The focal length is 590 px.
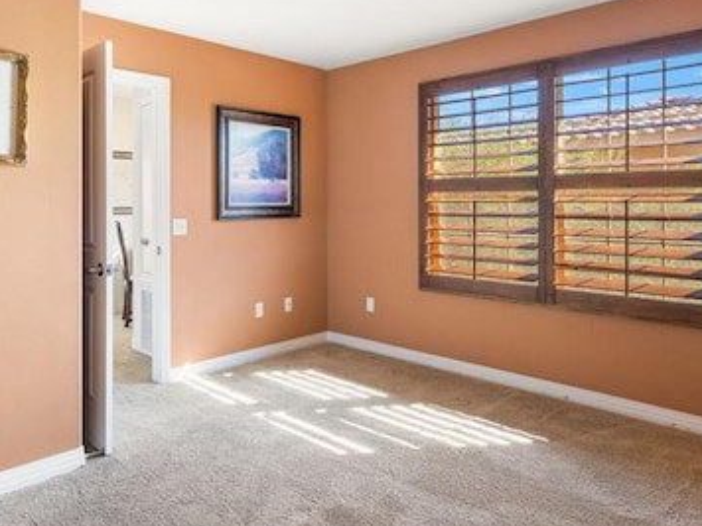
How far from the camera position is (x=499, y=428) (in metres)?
3.51

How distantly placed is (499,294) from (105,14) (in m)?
3.23

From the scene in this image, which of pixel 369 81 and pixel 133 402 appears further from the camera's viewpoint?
pixel 369 81

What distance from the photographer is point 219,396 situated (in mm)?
3847

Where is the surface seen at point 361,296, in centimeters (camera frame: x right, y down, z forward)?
(7, 28, 513)

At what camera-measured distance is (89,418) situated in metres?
2.98

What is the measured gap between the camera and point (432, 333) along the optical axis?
4680 millimetres

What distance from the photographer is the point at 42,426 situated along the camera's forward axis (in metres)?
2.63

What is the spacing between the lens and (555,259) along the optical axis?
13.0 ft

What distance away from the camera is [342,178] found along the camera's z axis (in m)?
5.16

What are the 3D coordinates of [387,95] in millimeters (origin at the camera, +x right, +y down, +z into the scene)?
(278, -1375, 4771)

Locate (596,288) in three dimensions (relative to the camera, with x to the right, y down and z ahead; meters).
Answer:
(1.47, 0.14, 3.83)

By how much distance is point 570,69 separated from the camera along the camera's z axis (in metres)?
3.80

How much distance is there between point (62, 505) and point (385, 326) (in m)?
2.99

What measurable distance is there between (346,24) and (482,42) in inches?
39.7

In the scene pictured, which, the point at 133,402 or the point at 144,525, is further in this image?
the point at 133,402

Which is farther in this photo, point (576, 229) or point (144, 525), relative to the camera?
point (576, 229)

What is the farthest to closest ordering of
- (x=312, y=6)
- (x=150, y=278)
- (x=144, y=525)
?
1. (x=150, y=278)
2. (x=312, y=6)
3. (x=144, y=525)

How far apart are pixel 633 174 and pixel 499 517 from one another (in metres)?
2.12

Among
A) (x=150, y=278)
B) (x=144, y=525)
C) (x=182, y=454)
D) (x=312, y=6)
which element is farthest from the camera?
(x=150, y=278)

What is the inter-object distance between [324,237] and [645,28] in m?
2.85

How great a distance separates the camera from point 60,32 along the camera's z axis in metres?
2.54

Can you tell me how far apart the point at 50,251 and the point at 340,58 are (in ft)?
10.1
